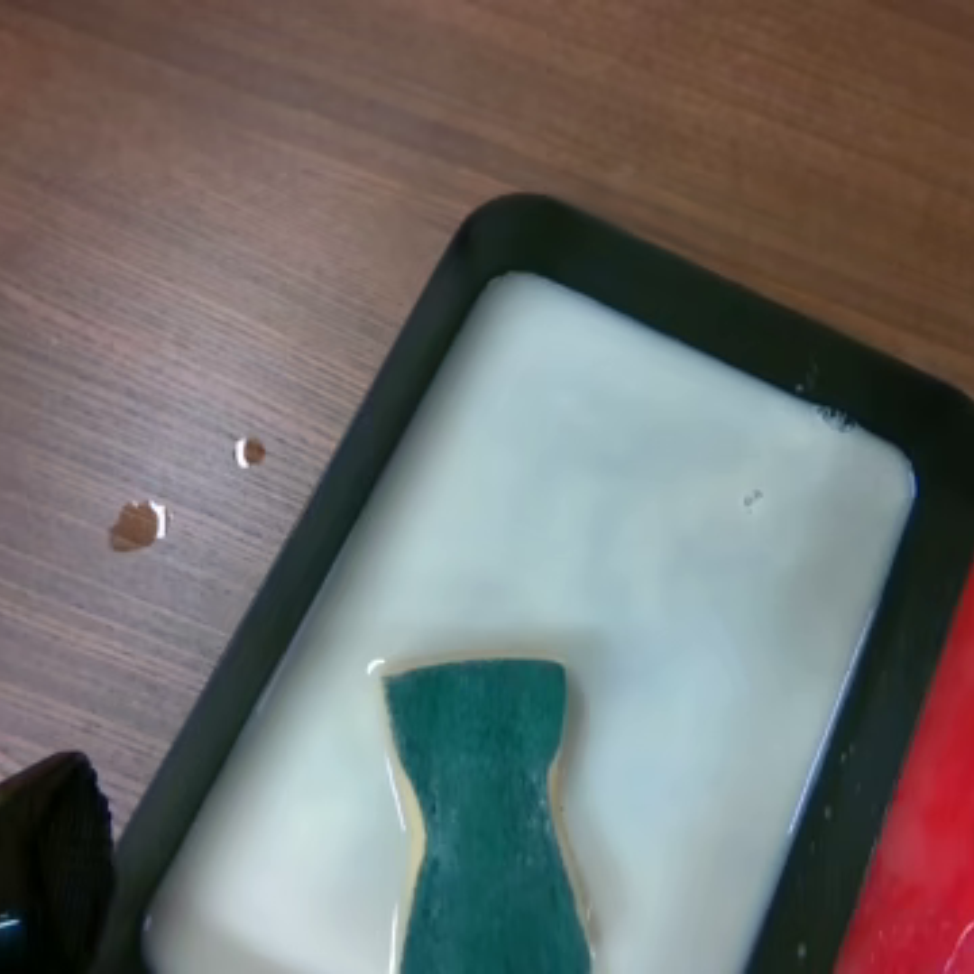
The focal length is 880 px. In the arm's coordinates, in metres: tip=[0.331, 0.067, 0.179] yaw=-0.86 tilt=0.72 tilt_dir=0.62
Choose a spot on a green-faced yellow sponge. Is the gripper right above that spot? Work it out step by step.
Green-faced yellow sponge: at (477, 712)
Where the gripper would land: (498, 754)
Gap right in the picture ≈ -0.006 m
Gap up in the picture ≈ 0.012 m
Picture right, in the arm's axes = (cos(yaw), sin(yaw)) = (cos(-0.86), sin(-0.86)) = (0.652, -0.758)
Picture up, in the arm's axes = (-sin(yaw), cos(yaw)) = (0.758, 0.652)
Move = gap right * picture right + gap up * picture up = -0.006 * (0.652, -0.758) + 0.012 * (0.758, 0.652) = (0.005, 0.012) m
Goal = tip + move = (0.331, 0.067) + (0.005, 0.012) = (0.336, 0.079) m
Length of the move = sqrt(0.005^2 + 0.012^2) = 0.013 m
Lined up (within 0.02 m)? 0.013 < 0.02, so yes
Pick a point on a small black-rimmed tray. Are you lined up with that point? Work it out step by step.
Small black-rimmed tray: at (658, 491)
Where the gripper would land: (498, 754)
Gap right in the picture ≈ 0.054 m
Gap up in the picture ≈ 0.087 m
Picture right, in the arm's axes = (cos(yaw), sin(yaw)) = (cos(-0.86), sin(-0.86)) = (0.652, -0.758)
Picture up, in the arm's axes = (-sin(yaw), cos(yaw)) = (0.758, 0.652)
Move = gap right * picture right + gap up * picture up = 0.054 * (0.652, -0.758) + 0.087 * (0.758, 0.652) = (0.101, 0.016) m
Goal = tip + move = (0.331, 0.067) + (0.101, 0.016) = (0.432, 0.083) m
Length of the move = sqrt(0.101^2 + 0.016^2) = 0.102 m
Lined up (within 0.02 m)? 0.102 >= 0.02, so no
